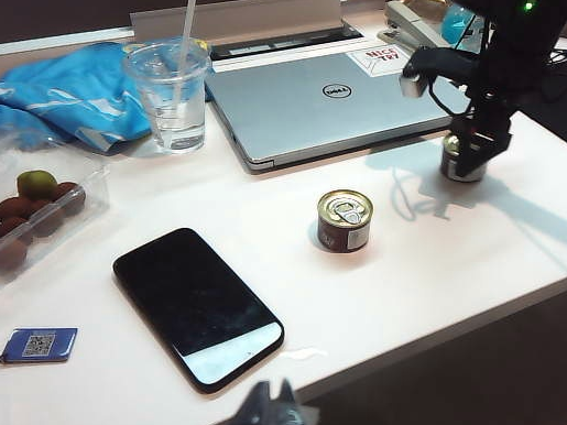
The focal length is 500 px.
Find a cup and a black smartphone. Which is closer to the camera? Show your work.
Cup: pixel (172, 95), depth ≈ 54.7 cm
Black smartphone: pixel (218, 329), depth ≈ 40.7 cm
Depths: 40.7 < 54.7
Closer to the camera: black smartphone
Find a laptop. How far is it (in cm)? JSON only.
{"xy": [296, 111], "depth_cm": 64.8}
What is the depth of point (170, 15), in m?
0.811
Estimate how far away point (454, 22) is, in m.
0.805
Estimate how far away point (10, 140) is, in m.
0.548
